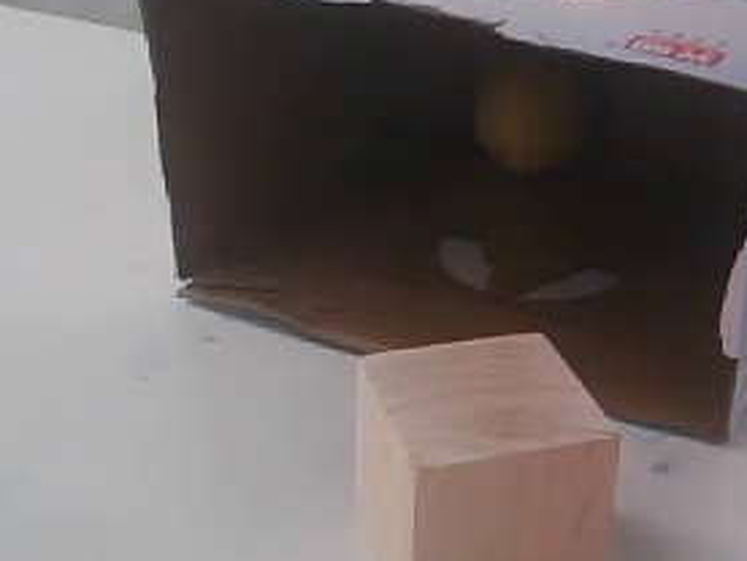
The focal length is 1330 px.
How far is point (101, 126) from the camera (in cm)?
69.6
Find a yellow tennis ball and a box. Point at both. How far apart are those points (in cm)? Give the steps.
Yellow tennis ball: pixel (529, 117), depth ≈ 62.7 cm
Box: pixel (420, 123), depth ≈ 67.7 cm
Gap in the image plane ≈ 5.3 cm
Depth gap = 67.7 - 62.7 = 5.0 cm
Straight-line distance = √(gap in the image plane² + depth gap²) = √(5.3² + 5.0²) = 7.3 cm
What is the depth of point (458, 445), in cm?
36.1
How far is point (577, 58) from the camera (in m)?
0.42
